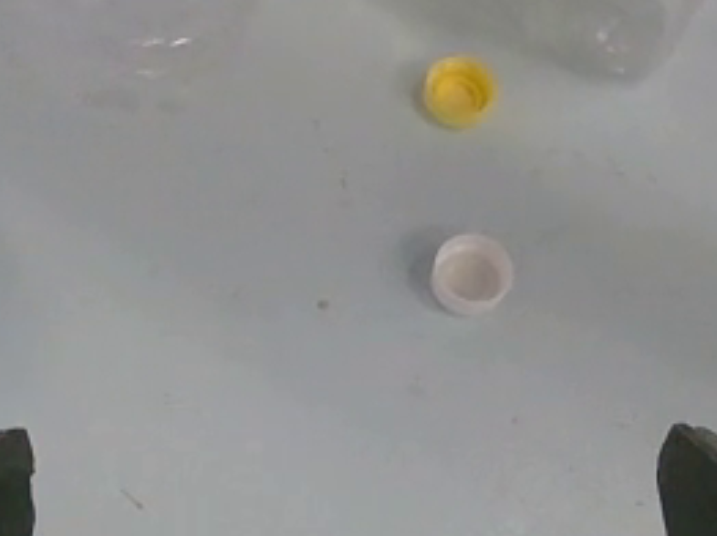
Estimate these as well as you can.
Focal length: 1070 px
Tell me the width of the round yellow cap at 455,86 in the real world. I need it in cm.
3.1 centimetres
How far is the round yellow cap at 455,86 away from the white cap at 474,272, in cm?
Best guess: 9.1 centimetres.
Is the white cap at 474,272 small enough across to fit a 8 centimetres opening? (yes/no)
yes
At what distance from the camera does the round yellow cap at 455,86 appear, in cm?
46.8 centimetres, roughly.
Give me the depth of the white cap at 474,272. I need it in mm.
Close to 431 millimetres.
